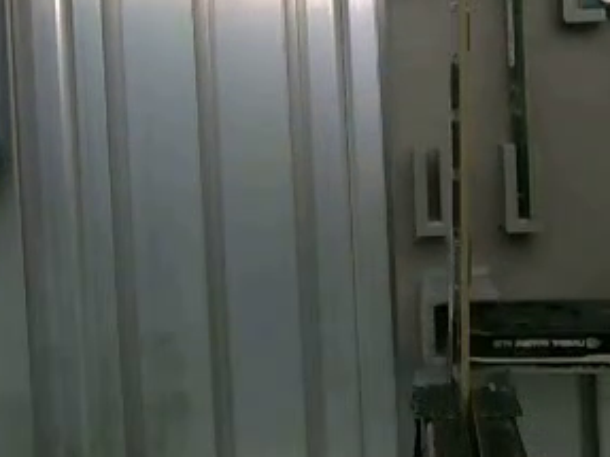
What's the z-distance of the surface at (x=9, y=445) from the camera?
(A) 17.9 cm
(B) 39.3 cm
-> B
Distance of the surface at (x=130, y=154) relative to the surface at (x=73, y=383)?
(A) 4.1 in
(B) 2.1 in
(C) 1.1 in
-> A
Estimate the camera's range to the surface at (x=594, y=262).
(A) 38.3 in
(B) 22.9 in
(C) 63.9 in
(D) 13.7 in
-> D
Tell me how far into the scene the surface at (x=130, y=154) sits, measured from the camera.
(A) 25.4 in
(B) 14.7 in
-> B
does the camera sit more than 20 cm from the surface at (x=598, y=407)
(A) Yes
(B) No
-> A
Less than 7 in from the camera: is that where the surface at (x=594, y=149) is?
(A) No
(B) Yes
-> A
